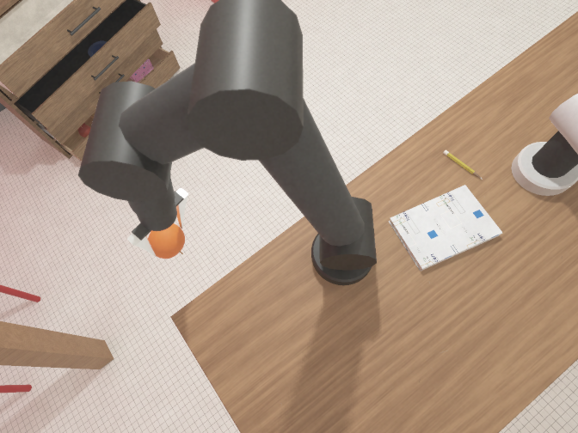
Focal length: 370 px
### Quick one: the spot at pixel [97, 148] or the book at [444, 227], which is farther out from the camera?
The book at [444, 227]

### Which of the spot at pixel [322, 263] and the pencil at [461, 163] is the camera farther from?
The pencil at [461, 163]

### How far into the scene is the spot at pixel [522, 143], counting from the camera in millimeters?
849 millimeters

